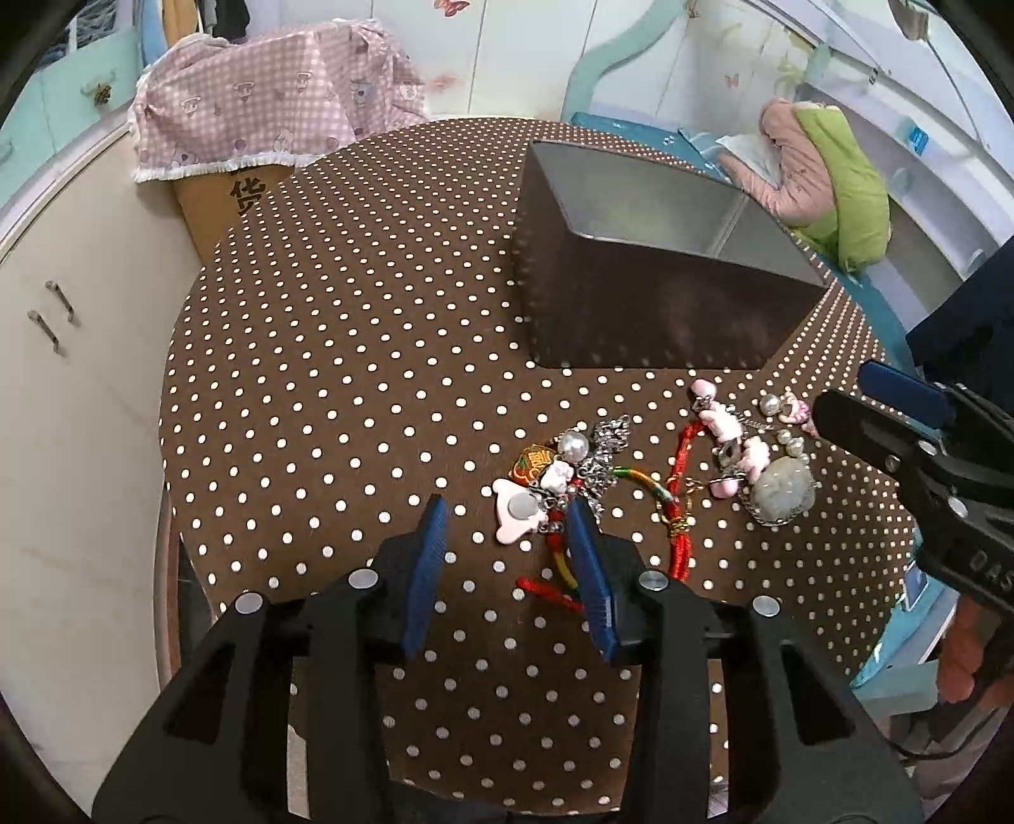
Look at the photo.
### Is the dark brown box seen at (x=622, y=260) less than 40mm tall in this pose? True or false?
false

